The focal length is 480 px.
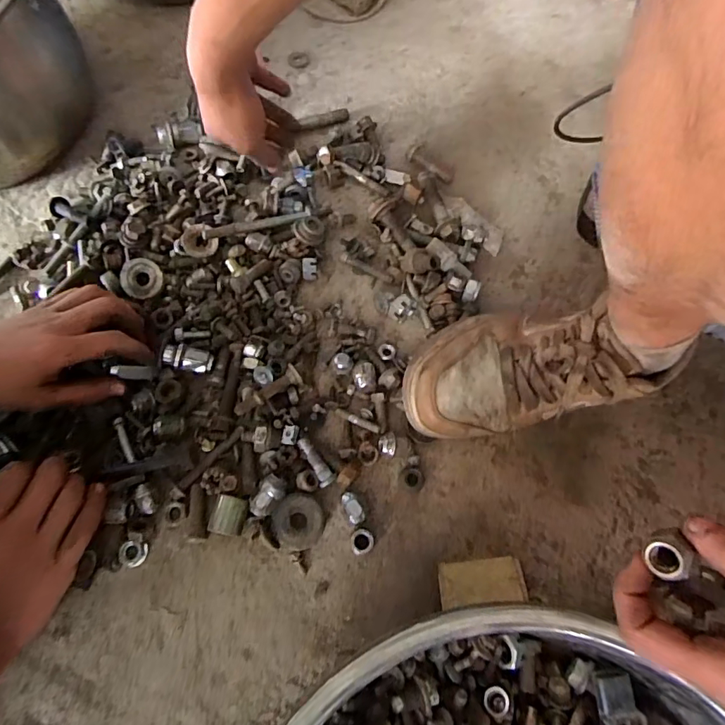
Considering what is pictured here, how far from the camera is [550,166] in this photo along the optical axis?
56.2 cm

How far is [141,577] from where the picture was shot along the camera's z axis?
38.4 centimetres

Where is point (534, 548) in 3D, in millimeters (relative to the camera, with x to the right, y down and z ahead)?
(148, 160, 417)

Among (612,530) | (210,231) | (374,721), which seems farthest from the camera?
(210,231)

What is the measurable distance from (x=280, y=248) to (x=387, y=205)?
0.121 m

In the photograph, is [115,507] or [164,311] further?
[164,311]

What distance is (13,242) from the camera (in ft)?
1.634

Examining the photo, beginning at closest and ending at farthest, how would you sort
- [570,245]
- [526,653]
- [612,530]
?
[526,653], [612,530], [570,245]

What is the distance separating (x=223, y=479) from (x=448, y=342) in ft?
0.734

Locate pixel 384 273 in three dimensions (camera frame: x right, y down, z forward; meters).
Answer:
(0.023, -0.091, 0.493)

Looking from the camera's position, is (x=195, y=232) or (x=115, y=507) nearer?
(x=115, y=507)

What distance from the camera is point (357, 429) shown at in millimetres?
442

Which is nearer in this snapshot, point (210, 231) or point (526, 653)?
point (526, 653)

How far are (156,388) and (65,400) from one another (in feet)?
0.227

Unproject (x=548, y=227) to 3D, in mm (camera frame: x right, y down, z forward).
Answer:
(205, -149, 533)

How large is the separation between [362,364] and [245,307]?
12.7 centimetres

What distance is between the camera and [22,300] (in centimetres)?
46.4

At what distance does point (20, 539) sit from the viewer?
34.0cm

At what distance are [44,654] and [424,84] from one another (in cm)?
69.3

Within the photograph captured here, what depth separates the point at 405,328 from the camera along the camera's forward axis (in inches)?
19.17

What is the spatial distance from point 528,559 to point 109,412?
38.2 cm

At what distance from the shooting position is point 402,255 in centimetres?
50.1

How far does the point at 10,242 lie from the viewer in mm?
497
